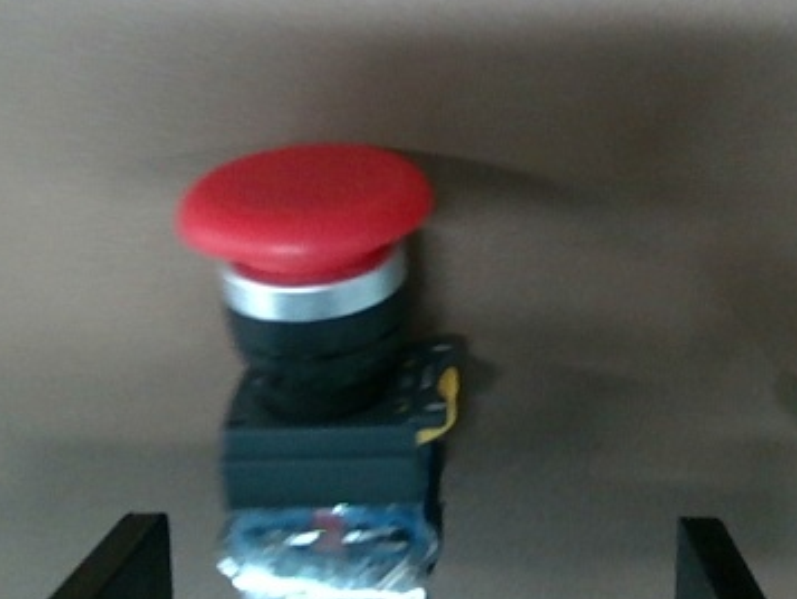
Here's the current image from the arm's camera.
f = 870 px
**Question:** Estimate the left/right move needed to align the gripper with the red button at (318,211).
**Answer:** Left by 1.4 cm

**Question:** Guess how far the red button at (318,211) is from the lens.
**Answer:** Approximately 13.3 cm

**Question:** My hand camera: how far up or down to the red button at (318,211) from my aim?
**Answer:** Up by 6.4 cm

